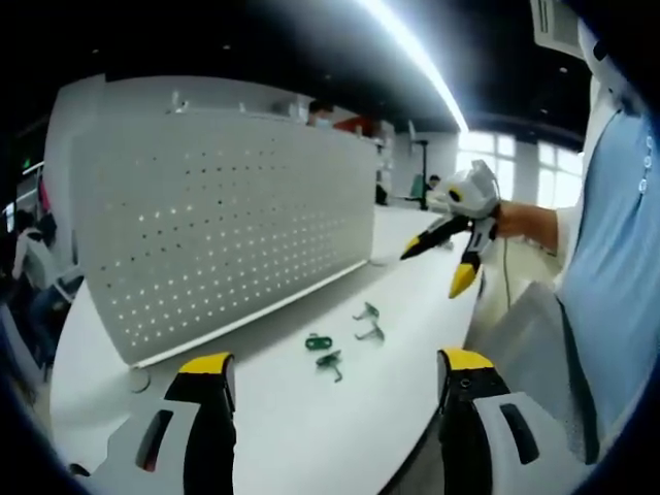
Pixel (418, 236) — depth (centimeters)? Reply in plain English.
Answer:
The camera sees pixel (418, 236) at a depth of 35.2 cm.
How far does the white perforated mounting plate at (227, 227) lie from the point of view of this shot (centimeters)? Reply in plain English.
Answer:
From the viewpoint of this photo, the white perforated mounting plate at (227, 227) is 32.1 cm away.
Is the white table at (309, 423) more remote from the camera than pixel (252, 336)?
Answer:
no
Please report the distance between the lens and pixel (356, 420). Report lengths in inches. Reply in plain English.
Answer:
The z-distance from the camera to pixel (356, 420) is 8.1 in.
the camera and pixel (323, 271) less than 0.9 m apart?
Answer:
yes
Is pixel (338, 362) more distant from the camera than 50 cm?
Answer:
no
